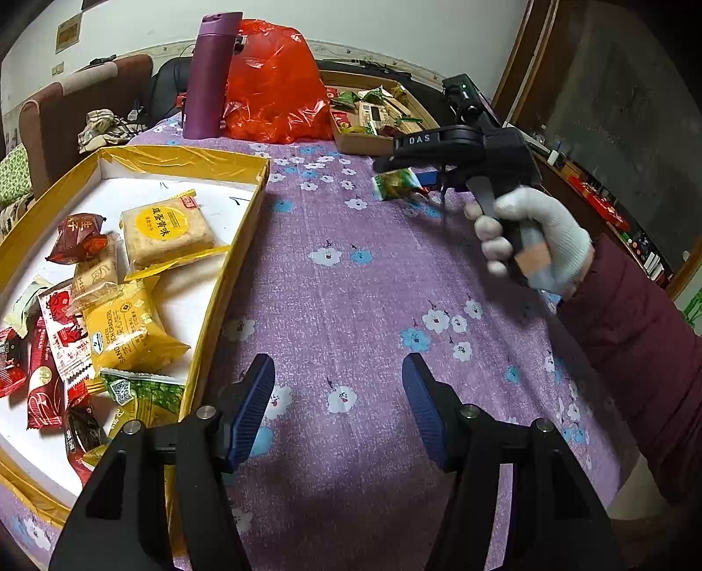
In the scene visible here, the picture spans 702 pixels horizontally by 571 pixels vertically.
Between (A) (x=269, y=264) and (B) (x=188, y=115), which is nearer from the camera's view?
(A) (x=269, y=264)

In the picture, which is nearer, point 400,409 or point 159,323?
point 159,323

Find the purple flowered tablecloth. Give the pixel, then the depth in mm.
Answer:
(352, 285), 215 mm

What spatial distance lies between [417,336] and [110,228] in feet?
0.94

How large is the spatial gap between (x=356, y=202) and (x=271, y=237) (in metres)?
0.12

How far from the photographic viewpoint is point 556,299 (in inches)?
11.14

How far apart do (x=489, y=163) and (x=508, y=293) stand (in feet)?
0.50

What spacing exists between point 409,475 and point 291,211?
9.62 inches

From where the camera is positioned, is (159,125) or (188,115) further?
(159,125)

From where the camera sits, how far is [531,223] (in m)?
0.17

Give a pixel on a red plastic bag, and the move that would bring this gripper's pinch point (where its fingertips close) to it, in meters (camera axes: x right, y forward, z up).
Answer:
(276, 88), offset (-0.094, 0.192, 0.339)

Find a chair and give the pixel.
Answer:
(66, 114)

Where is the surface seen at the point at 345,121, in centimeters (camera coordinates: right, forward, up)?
(1.3, 39.9, 28.5)

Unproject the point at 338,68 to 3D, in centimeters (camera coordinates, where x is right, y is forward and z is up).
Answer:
(0.0, 115.9, 124.3)

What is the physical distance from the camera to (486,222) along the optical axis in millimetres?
200

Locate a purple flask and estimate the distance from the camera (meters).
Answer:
(211, 75), 0.273 meters

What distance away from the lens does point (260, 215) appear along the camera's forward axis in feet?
0.81

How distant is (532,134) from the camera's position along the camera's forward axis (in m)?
1.08

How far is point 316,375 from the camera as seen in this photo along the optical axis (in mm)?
159

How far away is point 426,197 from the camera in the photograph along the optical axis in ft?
1.16

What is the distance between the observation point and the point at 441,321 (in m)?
0.21

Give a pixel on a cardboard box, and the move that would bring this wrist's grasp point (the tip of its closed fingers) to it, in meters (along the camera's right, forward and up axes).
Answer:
(373, 144), offset (0.054, 0.238, 0.253)

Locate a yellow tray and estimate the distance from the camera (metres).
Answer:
(228, 255), 0.149 metres
